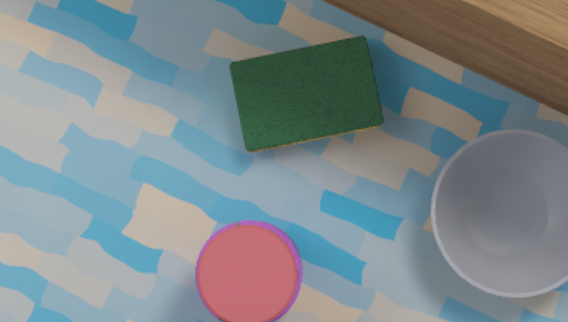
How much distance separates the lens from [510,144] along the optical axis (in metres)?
0.889

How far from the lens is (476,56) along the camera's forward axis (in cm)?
85.5

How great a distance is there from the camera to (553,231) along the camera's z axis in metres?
0.901

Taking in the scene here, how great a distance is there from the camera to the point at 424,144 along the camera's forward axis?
91.6 centimetres

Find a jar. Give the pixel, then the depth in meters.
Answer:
(248, 275), 0.818 meters

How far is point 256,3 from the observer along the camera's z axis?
92.4 cm

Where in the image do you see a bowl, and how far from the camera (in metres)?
(514, 213), 0.908 metres

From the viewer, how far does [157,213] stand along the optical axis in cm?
91.7

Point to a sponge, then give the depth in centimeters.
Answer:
(307, 94), 89.5 centimeters

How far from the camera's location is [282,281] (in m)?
0.817

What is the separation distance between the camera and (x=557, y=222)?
0.901 metres
